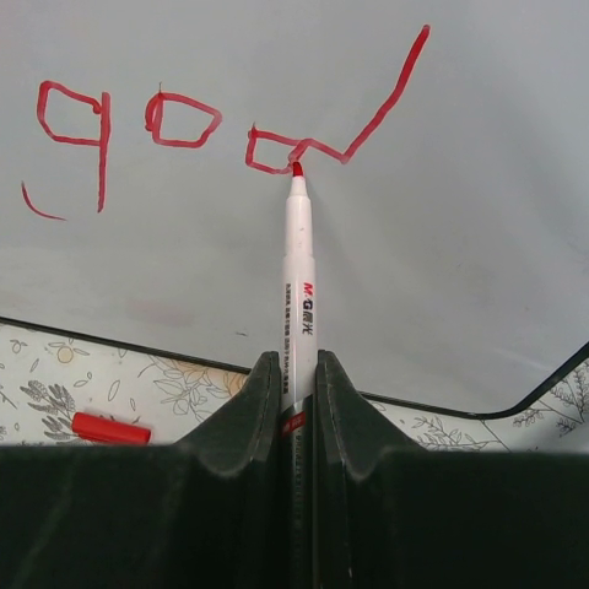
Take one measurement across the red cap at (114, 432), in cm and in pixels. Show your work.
Real size ≈ 4.2 cm
Endpoints: (73, 423), (148, 441)
Size in the image = √((148 − 73)² + (441 − 423)²) = 77 px
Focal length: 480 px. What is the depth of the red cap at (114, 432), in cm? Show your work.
Distance = focal length × real size ÷ size in the image = 480 × 4.2 ÷ 77 = 26.2 cm
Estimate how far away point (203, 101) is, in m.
0.147
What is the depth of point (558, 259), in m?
0.177
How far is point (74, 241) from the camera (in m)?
0.212
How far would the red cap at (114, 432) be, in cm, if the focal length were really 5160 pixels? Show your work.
Distance = focal length × real size ÷ size in the image = 5160 × 4.2 ÷ 77 = 281.5 cm
